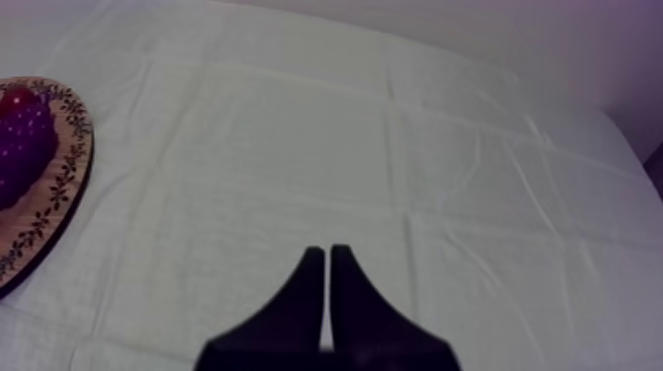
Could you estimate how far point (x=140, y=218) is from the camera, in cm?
About 28.6 cm.
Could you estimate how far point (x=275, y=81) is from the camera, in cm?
About 45.0 cm.
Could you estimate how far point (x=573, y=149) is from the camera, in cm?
About 52.5 cm.
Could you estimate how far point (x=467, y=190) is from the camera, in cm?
About 39.7 cm.
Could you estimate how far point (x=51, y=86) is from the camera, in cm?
About 35.0 cm.
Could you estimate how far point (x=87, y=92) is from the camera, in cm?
About 37.0 cm.
